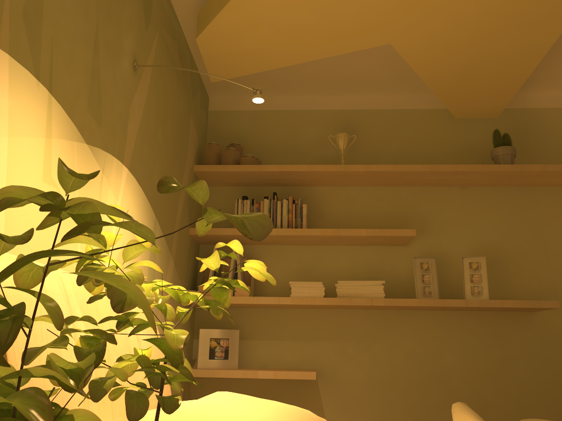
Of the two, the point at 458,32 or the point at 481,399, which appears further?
the point at 481,399

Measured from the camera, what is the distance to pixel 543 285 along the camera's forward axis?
299cm

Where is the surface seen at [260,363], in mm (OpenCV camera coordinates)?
(-125, 929, 2957)

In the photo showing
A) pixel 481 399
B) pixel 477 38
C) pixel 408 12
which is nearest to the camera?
pixel 408 12

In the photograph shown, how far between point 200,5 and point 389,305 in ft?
6.25

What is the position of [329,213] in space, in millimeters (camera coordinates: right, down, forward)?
(314, 20, 3185)

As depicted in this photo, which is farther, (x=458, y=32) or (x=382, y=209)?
(x=382, y=209)

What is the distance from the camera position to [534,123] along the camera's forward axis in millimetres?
3281

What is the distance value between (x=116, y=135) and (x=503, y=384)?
254cm

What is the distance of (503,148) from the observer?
298 centimetres

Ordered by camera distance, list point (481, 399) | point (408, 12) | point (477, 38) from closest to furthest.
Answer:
point (408, 12)
point (477, 38)
point (481, 399)

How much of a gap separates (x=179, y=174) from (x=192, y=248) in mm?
521

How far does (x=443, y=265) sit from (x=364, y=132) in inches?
40.2

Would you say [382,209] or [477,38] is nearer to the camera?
[477,38]

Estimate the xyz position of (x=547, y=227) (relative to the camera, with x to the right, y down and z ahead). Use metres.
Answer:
(1.69, 0.11, 3.09)

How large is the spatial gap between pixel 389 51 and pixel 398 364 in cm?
186

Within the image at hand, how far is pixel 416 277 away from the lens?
2891 millimetres

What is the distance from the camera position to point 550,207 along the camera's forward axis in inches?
123

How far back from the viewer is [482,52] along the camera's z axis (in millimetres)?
2457

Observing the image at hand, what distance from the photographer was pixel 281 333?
300cm

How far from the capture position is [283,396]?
2899mm

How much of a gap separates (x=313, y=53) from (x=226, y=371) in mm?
1756

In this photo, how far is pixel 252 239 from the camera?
335 mm
